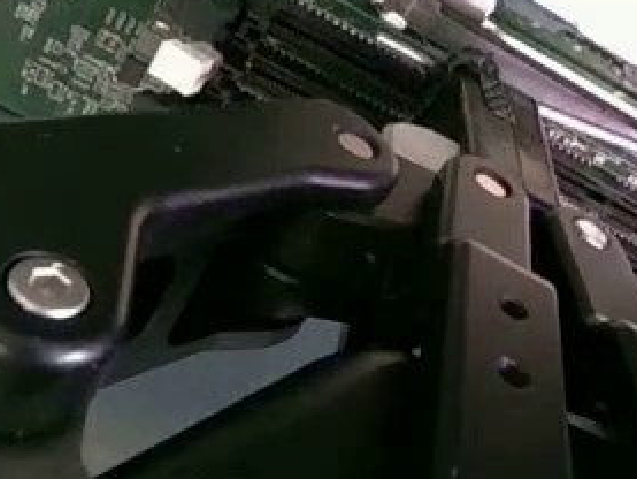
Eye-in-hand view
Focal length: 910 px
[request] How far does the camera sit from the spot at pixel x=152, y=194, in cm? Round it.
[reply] approx. 9 cm
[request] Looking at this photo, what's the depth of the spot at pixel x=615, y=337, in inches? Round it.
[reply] approx. 4 in
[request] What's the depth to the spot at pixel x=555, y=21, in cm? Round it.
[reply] approx. 15 cm
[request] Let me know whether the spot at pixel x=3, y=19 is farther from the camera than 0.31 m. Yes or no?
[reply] no
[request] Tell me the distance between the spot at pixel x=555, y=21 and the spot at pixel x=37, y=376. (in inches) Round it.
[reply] approx. 4 in
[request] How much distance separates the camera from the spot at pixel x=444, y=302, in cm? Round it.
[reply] approx. 9 cm
